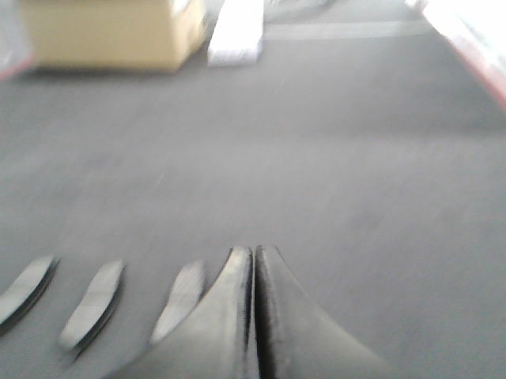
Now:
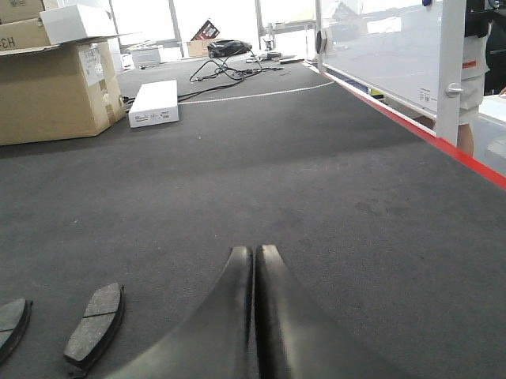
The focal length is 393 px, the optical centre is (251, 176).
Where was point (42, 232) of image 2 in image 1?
[130, 186]
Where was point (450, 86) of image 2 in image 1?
out of view
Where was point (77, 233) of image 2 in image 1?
[161, 193]
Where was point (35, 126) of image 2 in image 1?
[120, 54]
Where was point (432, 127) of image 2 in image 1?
out of view
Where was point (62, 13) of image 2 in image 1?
out of view
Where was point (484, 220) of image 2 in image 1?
out of view
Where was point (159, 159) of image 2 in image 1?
[237, 111]
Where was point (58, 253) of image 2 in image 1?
[145, 214]
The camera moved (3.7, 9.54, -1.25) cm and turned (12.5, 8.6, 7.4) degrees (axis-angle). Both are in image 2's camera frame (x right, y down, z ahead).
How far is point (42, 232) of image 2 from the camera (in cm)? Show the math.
Match in image 1: (130, 186)
Lens distortion: small
Corrected for the turn = (130, 186) rotated by (-12.5, -8.6, -7.4) degrees = (64, 298)
Shift in y = 298 - 232 = 66 px
Pixels from centre = 298 - 176 = 122 px
Depth = (focal length * move down - pixels from centre * move ahead) / shift = (393 * 9.54 - 122 * (-1.25)) / 66 = (3749.22 - (-152.5)) / 66 = 3901.72 / 66 = 59.1 cm
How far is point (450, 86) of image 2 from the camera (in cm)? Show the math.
Match in image 1: out of view, so can't triangulate
Depth: about 72.4 cm
